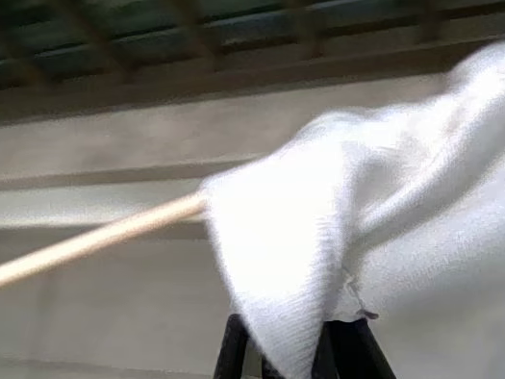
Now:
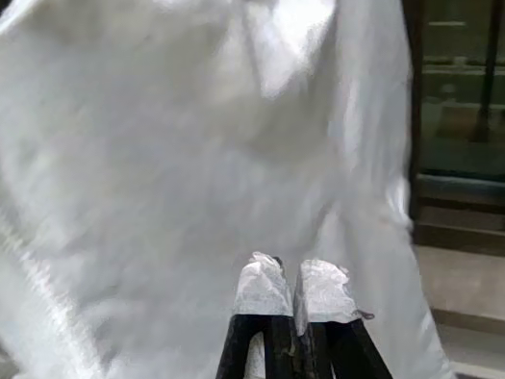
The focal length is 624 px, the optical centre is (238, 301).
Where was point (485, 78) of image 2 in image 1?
out of view
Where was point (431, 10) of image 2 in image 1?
out of view
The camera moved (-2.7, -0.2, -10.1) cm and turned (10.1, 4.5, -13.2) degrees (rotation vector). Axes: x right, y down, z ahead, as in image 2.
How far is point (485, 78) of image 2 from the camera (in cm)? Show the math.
In image 1: out of view, so can't triangulate
Depth by eye: about 64.5 cm
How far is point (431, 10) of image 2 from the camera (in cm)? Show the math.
In image 1: out of view, so can't triangulate
Depth by eye: about 59.2 cm
